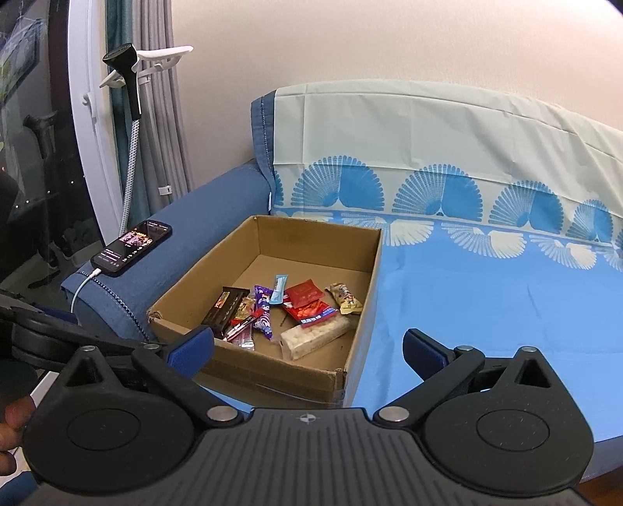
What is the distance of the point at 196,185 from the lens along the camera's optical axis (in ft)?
3.91

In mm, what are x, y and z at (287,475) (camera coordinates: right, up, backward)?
(-4, -36, -40)

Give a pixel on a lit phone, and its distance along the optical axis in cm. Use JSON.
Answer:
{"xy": [132, 246], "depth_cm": 43.4}

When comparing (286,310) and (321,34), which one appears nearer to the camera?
(286,310)

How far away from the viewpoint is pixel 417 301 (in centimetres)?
54.9

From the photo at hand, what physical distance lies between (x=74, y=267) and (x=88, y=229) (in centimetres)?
27.9

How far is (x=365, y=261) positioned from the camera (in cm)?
58.3

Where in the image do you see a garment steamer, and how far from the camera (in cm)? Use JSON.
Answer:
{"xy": [130, 74], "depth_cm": 61.9}

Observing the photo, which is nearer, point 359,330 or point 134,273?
point 359,330

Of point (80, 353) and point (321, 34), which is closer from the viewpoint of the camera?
point (80, 353)

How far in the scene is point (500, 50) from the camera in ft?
1.94

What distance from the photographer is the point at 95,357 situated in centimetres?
7.1

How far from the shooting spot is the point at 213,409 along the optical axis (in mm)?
57

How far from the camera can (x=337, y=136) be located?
77.1cm

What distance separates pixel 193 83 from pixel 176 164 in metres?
0.35

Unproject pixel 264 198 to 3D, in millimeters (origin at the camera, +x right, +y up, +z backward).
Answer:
(-126, 177, -812)

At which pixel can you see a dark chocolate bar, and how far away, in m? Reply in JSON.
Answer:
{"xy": [224, 311], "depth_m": 0.474}

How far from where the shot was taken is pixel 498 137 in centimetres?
64.4

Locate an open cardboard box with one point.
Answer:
[370, 280]

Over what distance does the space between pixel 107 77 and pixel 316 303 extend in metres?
0.98

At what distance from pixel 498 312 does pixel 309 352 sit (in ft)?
1.27
